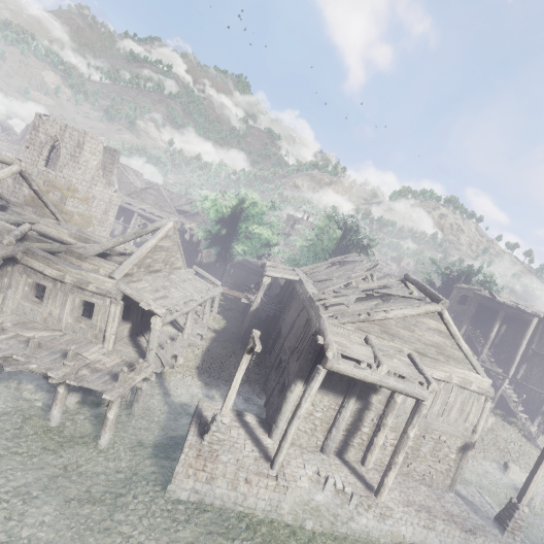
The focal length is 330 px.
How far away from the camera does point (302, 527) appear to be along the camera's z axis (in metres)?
11.9

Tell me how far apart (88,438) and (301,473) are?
854cm

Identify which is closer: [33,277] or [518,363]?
[33,277]

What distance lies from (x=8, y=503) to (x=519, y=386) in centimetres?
3305

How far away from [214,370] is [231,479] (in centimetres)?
900

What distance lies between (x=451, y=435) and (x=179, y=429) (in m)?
13.1

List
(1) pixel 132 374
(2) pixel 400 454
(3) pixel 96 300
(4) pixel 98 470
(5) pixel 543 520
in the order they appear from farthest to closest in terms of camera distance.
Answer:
(5) pixel 543 520
(3) pixel 96 300
(1) pixel 132 374
(2) pixel 400 454
(4) pixel 98 470

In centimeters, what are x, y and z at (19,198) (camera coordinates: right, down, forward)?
(-2277, -653, 3157)

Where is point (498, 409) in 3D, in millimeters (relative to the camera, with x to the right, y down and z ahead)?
(19201, 11700, 26312)

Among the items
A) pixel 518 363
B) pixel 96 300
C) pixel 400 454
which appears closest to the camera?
pixel 400 454

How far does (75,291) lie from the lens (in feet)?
50.3

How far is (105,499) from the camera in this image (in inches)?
424

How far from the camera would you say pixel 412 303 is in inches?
570

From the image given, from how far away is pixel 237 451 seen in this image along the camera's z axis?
1277 centimetres

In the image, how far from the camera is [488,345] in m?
26.8

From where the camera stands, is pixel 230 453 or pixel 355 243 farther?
pixel 355 243

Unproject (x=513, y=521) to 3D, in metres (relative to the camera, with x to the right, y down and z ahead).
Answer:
(10.73, 11.10, 13.46)

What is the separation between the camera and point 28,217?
71.3 ft

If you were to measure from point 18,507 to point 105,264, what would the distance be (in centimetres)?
1086

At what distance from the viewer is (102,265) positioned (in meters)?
17.7

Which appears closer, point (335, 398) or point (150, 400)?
point (335, 398)

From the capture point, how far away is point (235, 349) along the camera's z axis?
2293 centimetres

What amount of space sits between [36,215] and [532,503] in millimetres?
36899
